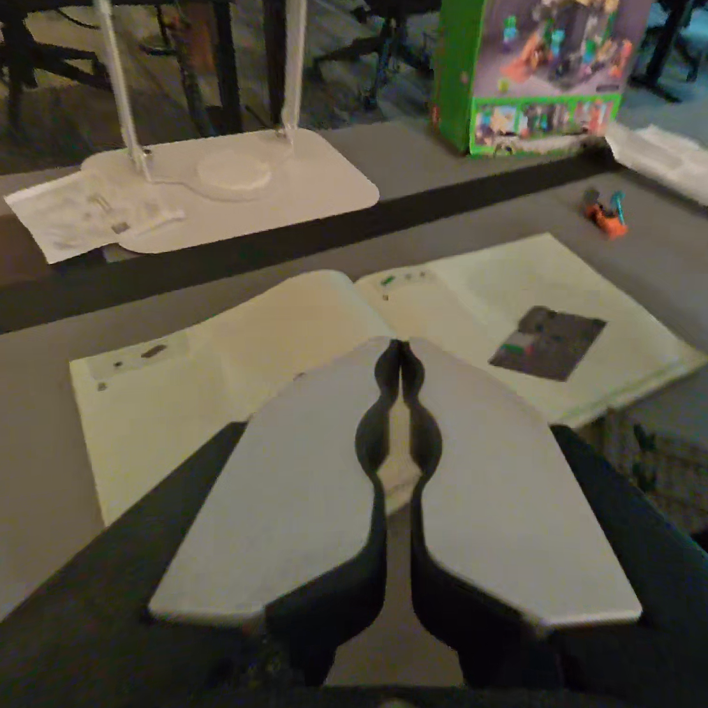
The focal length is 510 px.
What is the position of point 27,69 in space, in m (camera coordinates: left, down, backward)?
(1.129, -0.999, -2.024)

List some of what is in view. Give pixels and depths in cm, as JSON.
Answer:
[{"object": "white tablet stand", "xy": [224, 184], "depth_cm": 46.6}, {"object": "grey studded baseplate", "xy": [681, 481], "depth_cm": 27.4}, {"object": "open instruction booklet", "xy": [204, 395], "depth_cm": 31.0}]

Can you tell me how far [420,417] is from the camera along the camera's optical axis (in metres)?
0.100

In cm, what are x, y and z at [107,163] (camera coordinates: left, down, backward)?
(20.8, -16.4, -48.6)

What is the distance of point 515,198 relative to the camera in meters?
0.502

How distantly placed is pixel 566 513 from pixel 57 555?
0.249 m

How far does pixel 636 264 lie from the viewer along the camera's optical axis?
0.434 m

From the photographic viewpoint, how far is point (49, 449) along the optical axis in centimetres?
28.6

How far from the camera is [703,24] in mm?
3764

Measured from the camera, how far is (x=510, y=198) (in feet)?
1.645

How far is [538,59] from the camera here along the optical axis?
506 millimetres

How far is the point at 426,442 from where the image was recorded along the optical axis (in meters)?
0.097
